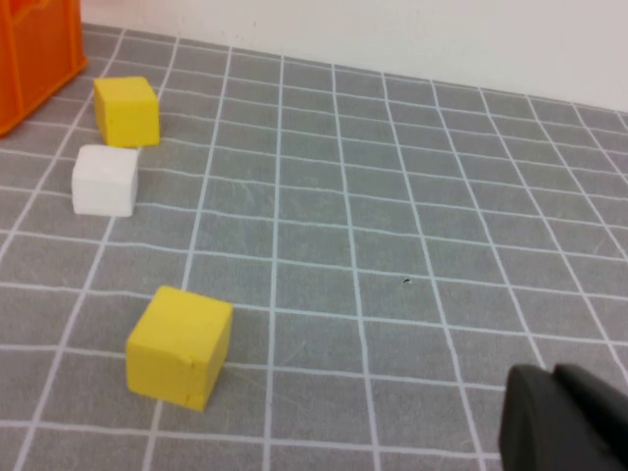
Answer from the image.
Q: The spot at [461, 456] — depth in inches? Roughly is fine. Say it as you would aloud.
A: Eleven inches
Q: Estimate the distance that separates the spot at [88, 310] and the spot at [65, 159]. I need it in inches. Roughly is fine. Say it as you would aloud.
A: Five inches
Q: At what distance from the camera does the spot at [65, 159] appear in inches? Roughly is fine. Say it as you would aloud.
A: Sixteen inches
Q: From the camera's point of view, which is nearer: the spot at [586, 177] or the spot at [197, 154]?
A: The spot at [197, 154]
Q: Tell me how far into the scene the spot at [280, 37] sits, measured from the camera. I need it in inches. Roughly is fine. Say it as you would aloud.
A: Twenty-three inches
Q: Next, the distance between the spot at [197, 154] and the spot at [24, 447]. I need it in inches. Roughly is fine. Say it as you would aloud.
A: Nine inches
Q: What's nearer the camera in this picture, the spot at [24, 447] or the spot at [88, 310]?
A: The spot at [24, 447]
